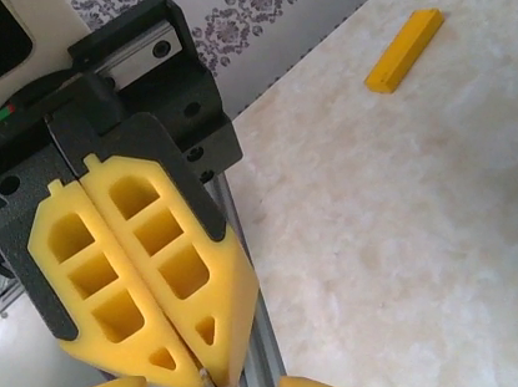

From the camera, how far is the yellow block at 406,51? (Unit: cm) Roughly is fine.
Estimated at 48 cm.

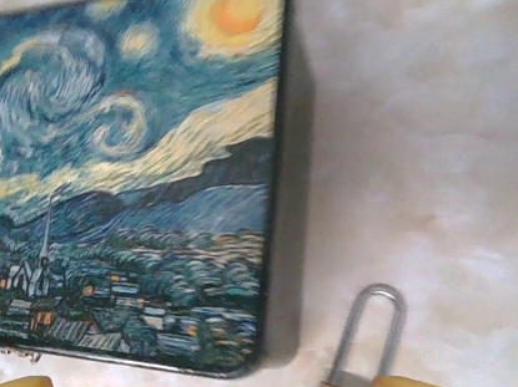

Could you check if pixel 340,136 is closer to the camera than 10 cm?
No.

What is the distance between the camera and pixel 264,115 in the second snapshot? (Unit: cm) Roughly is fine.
It's roughly 20 cm from the lens.

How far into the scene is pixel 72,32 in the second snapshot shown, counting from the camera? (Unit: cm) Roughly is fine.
I'd estimate 25 cm.

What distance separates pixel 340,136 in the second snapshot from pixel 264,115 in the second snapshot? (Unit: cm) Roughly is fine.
Approximately 9 cm.

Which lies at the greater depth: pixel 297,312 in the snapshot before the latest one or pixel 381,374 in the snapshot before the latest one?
Pixel 297,312 in the snapshot before the latest one is further away.

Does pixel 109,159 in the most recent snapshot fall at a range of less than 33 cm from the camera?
Yes.

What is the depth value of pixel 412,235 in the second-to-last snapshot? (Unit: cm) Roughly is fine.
I'd estimate 37 cm.

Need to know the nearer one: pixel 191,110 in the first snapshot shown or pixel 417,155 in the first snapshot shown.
Pixel 191,110 in the first snapshot shown is closest.

